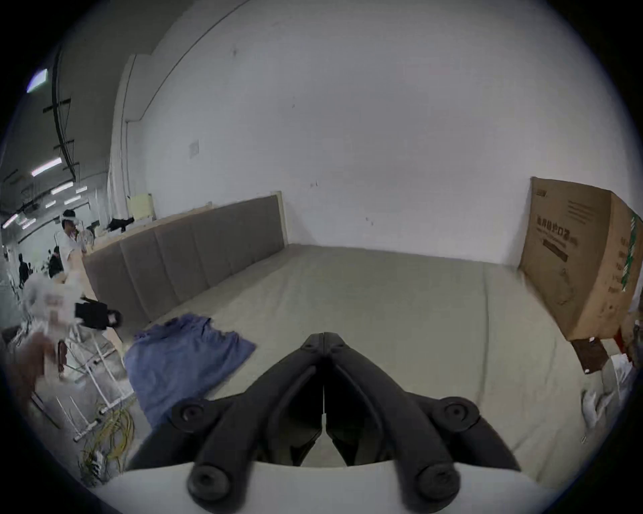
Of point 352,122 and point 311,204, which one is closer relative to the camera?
point 352,122

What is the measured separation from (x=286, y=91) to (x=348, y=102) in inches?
17.43

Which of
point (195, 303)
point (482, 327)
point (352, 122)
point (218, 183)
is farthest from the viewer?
point (218, 183)

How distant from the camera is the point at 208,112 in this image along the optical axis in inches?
47.72

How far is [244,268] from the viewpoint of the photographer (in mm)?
989

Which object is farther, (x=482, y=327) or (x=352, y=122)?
(x=352, y=122)

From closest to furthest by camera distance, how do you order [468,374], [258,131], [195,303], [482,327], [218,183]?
1. [468,374]
2. [482,327]
3. [195,303]
4. [258,131]
5. [218,183]

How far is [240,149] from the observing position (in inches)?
48.15

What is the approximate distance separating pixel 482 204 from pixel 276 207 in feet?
3.961

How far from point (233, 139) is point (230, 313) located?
1.346 meters

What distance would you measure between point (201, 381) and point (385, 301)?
60.3cm

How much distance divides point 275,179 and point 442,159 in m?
1.022

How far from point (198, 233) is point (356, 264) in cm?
75.0

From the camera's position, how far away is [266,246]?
1.136 m

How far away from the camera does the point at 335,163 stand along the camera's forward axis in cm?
98.8

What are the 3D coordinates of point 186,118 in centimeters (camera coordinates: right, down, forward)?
(-149.4, -153.1, 136.2)

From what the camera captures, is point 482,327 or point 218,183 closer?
point 482,327

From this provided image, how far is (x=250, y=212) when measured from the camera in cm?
99.9

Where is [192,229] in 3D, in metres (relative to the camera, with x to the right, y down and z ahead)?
(-0.562, -0.122, 0.701)

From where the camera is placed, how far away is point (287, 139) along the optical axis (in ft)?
3.432

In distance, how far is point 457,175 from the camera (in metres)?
0.720

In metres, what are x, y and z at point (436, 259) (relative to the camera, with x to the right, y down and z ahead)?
(0.599, 0.009, 0.873)

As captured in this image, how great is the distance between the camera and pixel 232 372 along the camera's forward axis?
0.380 m
